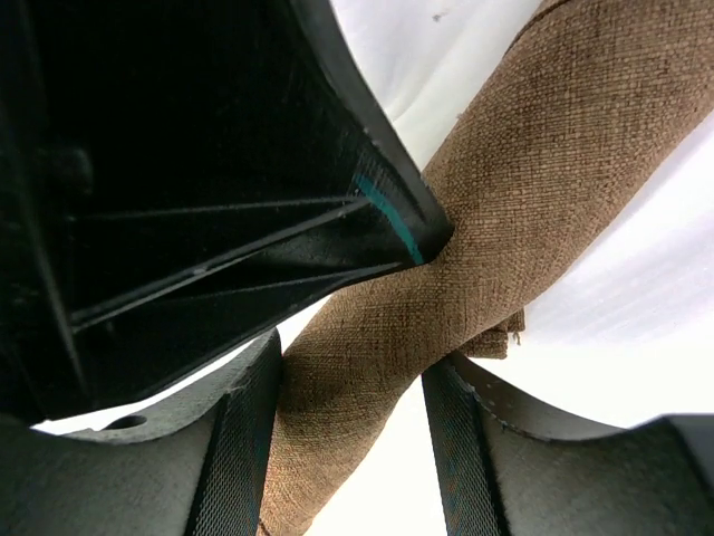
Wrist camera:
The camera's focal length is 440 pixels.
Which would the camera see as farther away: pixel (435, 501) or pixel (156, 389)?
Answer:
My answer is pixel (435, 501).
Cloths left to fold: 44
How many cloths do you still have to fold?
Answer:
44 cloths
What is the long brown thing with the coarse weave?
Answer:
It is a folded or bunched strip of woven fabric.
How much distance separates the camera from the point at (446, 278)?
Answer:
The camera is 10.5 centimeters from the point at (446, 278).
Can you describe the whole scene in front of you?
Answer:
A long piece of brown woven fabric runs diagonally over a white surface that looks like cloth. Two dark ribbed gripper fingers reach in from the bottom, one on each side of the fabric. A large black part with a teal mark near its tip fills the upper left.
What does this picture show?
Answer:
It shows a close-up of brown, coarsely woven fabric on a white surface, between the dark fingers of a gripper.
